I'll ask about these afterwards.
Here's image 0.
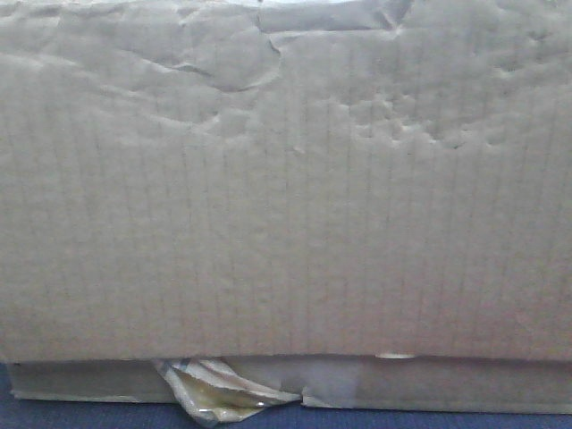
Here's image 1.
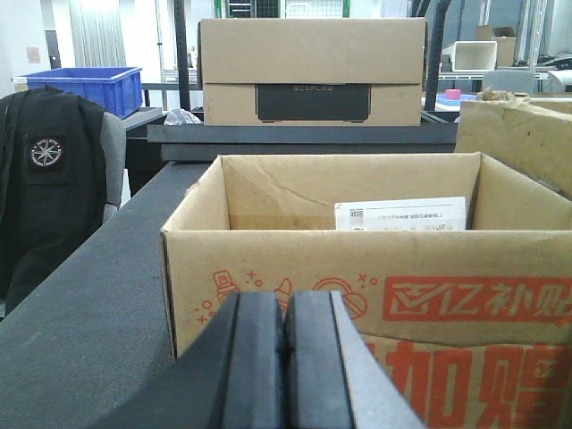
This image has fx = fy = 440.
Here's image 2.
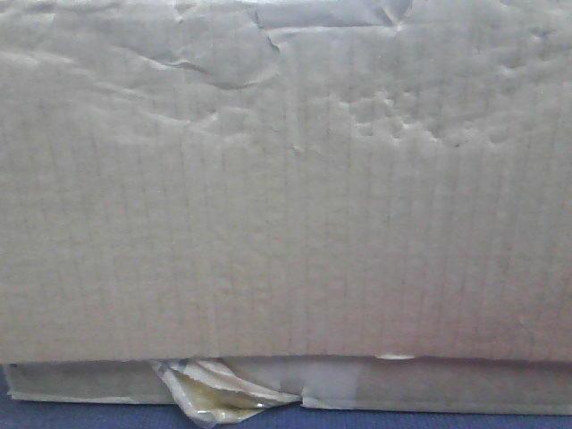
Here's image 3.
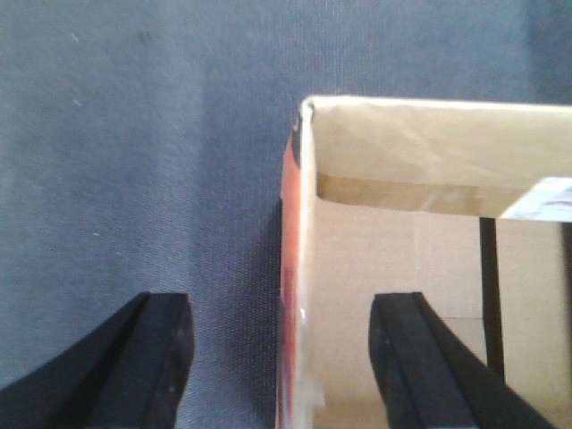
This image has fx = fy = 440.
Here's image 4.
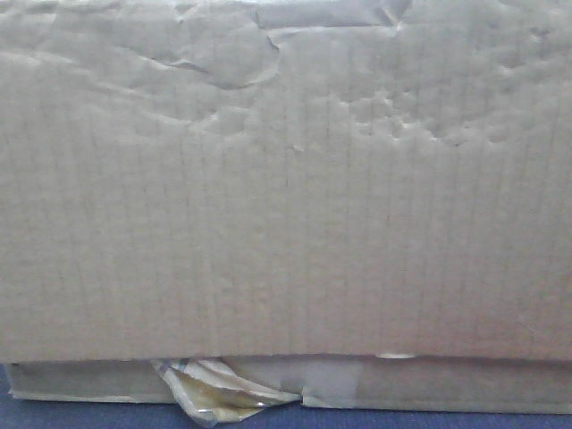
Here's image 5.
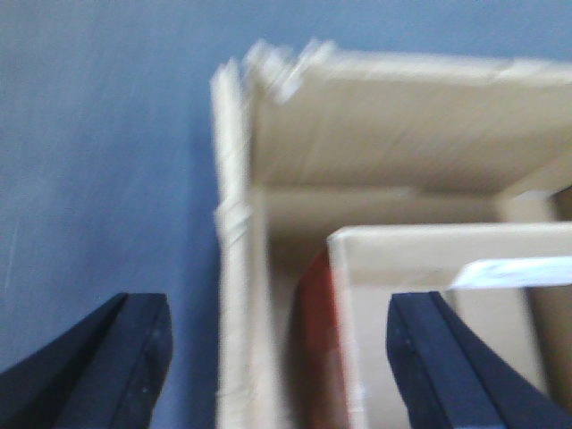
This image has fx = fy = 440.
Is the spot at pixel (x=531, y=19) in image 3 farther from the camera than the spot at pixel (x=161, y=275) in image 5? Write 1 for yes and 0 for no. 0
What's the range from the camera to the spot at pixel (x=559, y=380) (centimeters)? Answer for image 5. 35.0 cm
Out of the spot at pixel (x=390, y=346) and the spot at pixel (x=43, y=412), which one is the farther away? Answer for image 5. The spot at pixel (x=390, y=346)
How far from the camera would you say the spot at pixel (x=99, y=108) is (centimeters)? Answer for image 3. 28.0 cm
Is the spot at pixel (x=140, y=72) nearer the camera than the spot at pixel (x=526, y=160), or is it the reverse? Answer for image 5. The spot at pixel (x=526, y=160)
